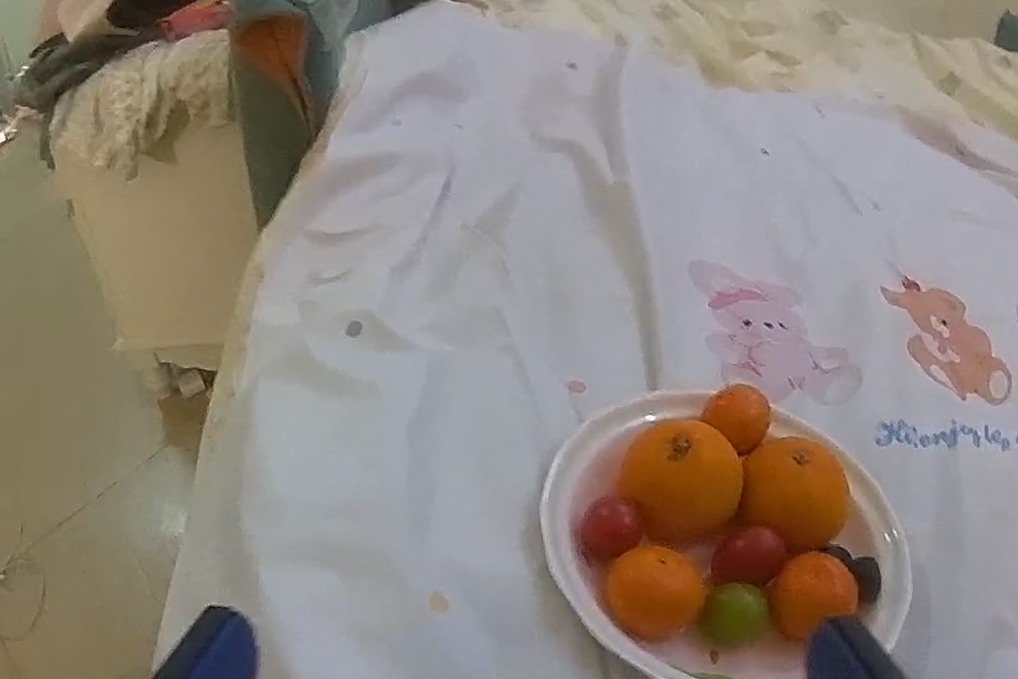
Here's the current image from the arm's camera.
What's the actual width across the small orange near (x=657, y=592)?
4.2 cm.
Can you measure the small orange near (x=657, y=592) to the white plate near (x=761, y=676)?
6.8 cm.
